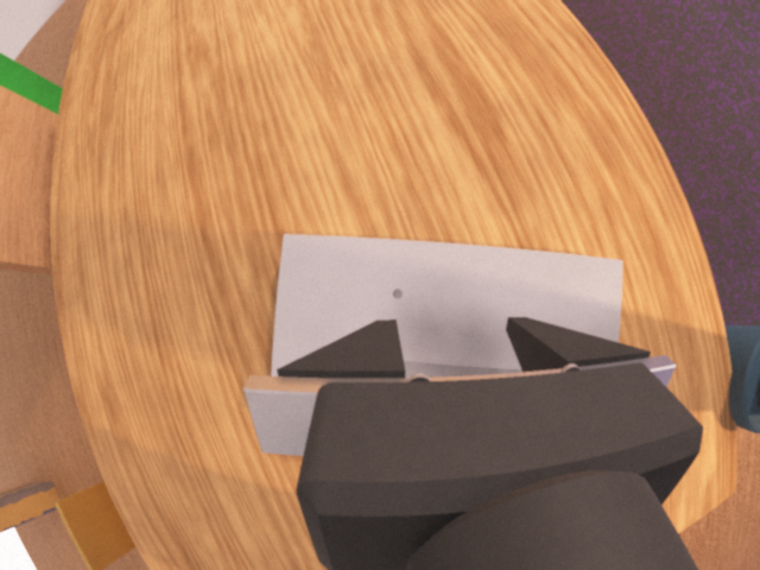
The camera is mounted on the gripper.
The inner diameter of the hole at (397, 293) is 0.2 in.
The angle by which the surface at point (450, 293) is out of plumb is 90 degrees.
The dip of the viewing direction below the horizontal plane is 80 degrees.
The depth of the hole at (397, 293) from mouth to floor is 0.2 in.
